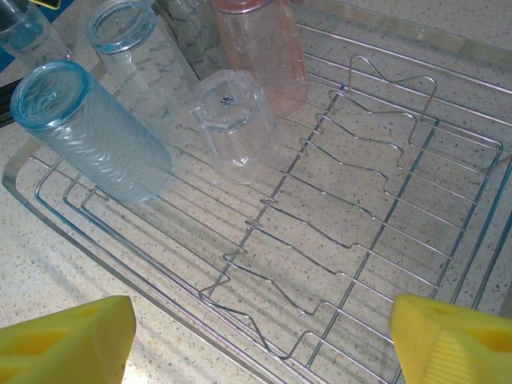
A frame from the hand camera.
- Measure the width of the pale blue ribbed tumbler at pixel [59, 103] from the image.
- approx. 2.6 in
- How far into the scene is the pale blue ribbed tumbler at pixel [59, 103], counting from the camera?
- approx. 9.2 in
